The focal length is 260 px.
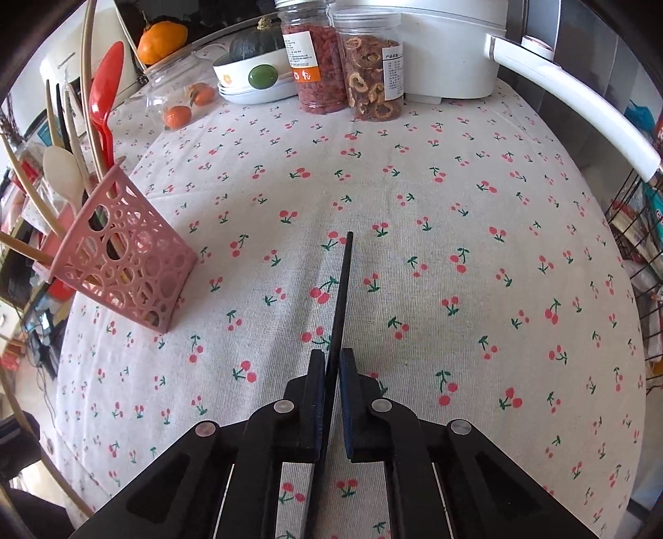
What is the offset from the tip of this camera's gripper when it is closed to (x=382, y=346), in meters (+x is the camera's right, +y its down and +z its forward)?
(0.024, -0.008, 0.000)

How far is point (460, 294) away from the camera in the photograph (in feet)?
0.44

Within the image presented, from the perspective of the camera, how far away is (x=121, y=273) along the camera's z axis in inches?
4.27

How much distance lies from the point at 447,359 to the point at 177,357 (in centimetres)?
16.5

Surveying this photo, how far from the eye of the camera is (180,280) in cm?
16.0

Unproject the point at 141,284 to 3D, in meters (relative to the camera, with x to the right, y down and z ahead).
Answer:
(-0.119, -0.005, 0.126)

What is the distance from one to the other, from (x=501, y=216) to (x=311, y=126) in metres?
0.19

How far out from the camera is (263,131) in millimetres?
225

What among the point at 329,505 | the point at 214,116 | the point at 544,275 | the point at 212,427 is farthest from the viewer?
the point at 214,116

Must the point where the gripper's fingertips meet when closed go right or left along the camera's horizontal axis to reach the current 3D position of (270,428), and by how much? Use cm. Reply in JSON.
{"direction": "left", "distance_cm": 2.0}

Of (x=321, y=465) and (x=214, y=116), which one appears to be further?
(x=214, y=116)

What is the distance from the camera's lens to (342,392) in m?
0.09

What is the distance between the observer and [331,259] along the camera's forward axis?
155 millimetres

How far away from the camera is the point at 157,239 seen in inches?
5.20

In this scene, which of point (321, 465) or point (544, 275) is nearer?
point (321, 465)

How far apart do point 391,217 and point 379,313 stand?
0.07 metres

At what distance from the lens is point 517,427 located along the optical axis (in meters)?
0.10

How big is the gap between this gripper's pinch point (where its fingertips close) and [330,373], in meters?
0.008

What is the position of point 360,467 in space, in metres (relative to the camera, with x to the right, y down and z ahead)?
(0.013, 0.087, 0.105)

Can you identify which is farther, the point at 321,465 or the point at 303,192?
the point at 303,192

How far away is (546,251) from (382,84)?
19.3cm

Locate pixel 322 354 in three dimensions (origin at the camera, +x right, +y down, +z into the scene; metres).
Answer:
(-0.005, 0.029, 0.118)

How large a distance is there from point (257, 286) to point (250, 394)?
0.07 m

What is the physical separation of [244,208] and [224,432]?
16.2cm

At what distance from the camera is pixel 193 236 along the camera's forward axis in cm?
18.0

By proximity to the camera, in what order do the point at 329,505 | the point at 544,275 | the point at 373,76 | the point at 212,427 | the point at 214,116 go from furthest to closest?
the point at 214,116
the point at 373,76
the point at 544,275
the point at 329,505
the point at 212,427

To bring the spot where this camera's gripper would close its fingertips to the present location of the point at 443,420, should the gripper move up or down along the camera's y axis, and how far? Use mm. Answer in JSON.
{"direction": "down", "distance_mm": 28}
